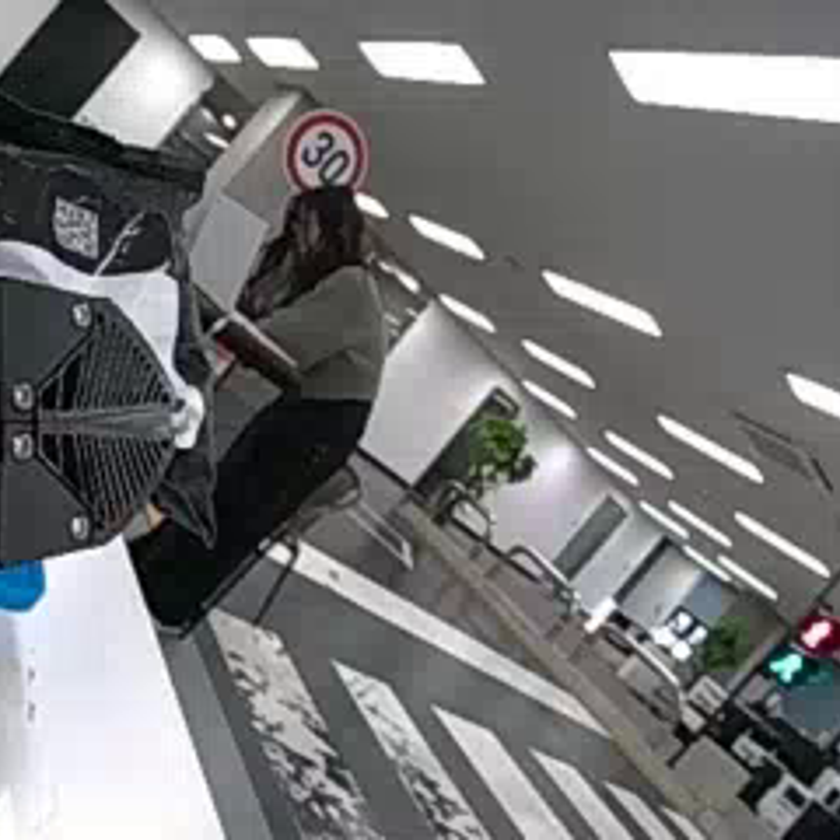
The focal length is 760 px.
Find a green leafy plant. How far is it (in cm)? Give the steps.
Pixel: (505, 463)
Edge pixels: (500, 418), (500, 484)
Span in the image = 484 - 418 = 66 px
Actual span ≈ 61.6 cm
Depth = focal length · actual span / span in the image = 760 · 61.6 / 66 = 709.3 cm
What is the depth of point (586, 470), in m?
7.080
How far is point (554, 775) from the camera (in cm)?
422.3
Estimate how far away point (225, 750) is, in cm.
212.3
